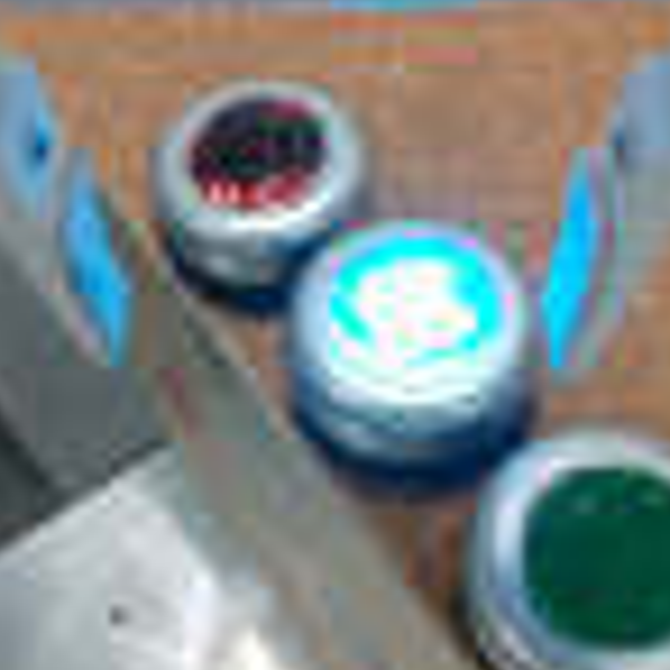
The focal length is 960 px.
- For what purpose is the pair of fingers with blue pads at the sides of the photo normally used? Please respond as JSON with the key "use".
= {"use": "gripping and holding objects"}
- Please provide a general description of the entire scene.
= Three round, silver-rimmed objects resembling push buttons stand in a diagonal row on a brown, speckled surface, and the middle one is brightly lit. Gripper fingers with blue pads appear on the left and right sides. A pale strip with faint printed markings and a shiny metallic surface occupy the lower left.
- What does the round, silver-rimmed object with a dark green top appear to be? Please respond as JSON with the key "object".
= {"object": "push button"}
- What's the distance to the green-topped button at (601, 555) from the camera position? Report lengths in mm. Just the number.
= 217
